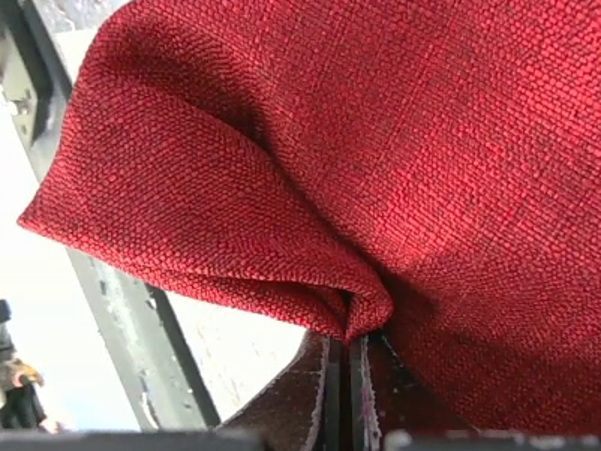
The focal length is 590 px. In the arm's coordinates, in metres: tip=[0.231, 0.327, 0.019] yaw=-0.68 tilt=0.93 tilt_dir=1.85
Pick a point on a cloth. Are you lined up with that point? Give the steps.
Cloth: pixel (511, 126)
Spot straight below the gripper: (353, 324)
Gap right in the picture ≈ 0.045 m
Gap up in the picture ≈ 0.058 m
Picture right, in the arm's axes = (cos(yaw), sin(yaw)) = (cos(-0.68), sin(-0.68)) = (0.778, -0.629)
Picture up, in the arm's axes = (-sin(yaw), cos(yaw)) = (0.629, 0.778)
Move = gap right · picture right + gap up · picture up = 0.045 · (0.778, -0.629) + 0.058 · (0.629, 0.778) = (0.071, 0.017) m
Goal = tip + move = (0.231, 0.327) + (0.071, 0.017) = (0.302, 0.344) m
Distance to move = √(0.071² + 0.017²) = 0.073 m
Lined up (within 0.02 m)? 0.073 ≥ 0.02, so no
